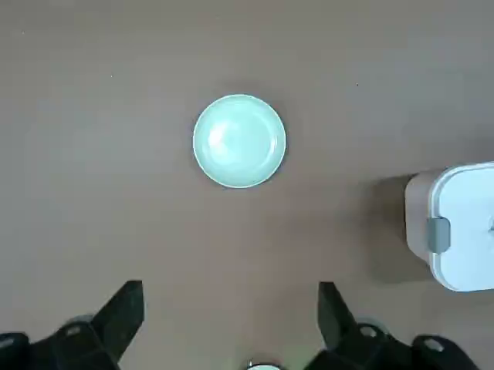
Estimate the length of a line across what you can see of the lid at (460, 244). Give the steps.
Physical span: about 23.7 cm
Edge pixels: (460, 166), (460, 290)
Apparent span = 290 - 166 = 124 px
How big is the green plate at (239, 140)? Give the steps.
Physical span: about 19.8 cm
Edge pixels: (239, 95), (239, 187)
Apparent span = 187 - 95 = 92 px
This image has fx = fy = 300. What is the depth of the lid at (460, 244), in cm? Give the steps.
Depth = focal length * physical span / apparent span = 300 * 23.7 / 124 = 57.3 cm
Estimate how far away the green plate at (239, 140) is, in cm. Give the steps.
Depth = focal length * physical span / apparent span = 300 * 19.8 / 92 = 64.6 cm
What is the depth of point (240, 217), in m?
0.687
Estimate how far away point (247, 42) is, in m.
0.642
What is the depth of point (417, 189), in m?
0.620
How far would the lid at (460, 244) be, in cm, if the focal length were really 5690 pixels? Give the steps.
Depth = focal length * physical span / apparent span = 5690 * 23.7 / 124 = 1087.5 cm
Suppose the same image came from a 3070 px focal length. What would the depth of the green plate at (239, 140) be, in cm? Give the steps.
Depth = focal length * physical span / apparent span = 3070 * 19.8 / 92 = 660.7 cm
